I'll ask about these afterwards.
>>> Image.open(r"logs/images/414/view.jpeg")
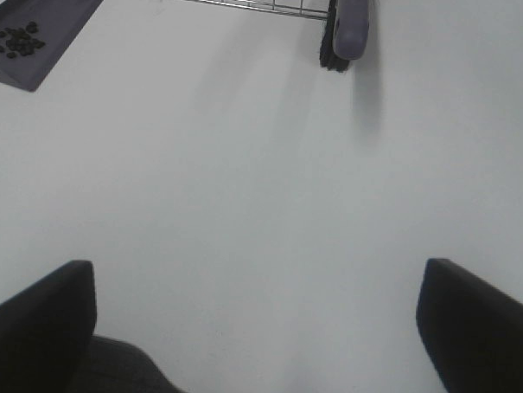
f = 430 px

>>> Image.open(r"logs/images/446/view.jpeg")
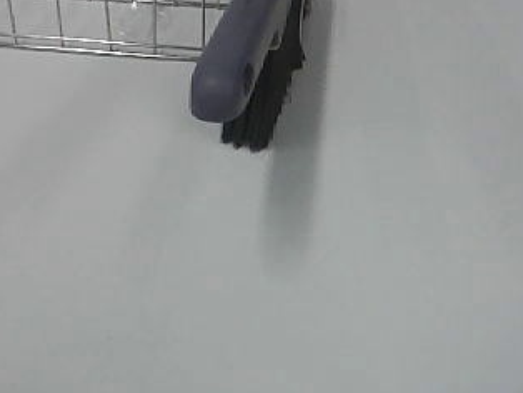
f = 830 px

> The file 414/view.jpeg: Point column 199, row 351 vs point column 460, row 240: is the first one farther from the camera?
No
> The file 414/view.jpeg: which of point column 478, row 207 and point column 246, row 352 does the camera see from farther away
Point column 478, row 207
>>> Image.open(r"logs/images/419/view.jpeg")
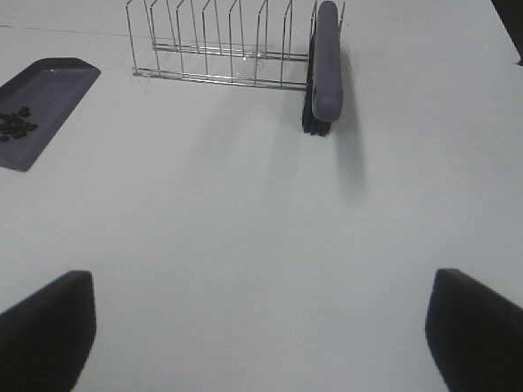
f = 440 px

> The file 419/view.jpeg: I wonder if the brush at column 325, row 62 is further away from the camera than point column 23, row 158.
No
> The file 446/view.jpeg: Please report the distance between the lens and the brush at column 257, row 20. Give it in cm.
Approximately 45.1 centimeters
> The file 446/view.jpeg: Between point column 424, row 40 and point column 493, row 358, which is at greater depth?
Point column 424, row 40
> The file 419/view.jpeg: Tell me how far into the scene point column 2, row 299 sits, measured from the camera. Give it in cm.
Approximately 40.6 centimeters
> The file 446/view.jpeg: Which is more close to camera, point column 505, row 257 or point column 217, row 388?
Point column 217, row 388
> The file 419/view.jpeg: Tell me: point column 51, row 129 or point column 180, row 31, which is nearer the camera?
Point column 51, row 129
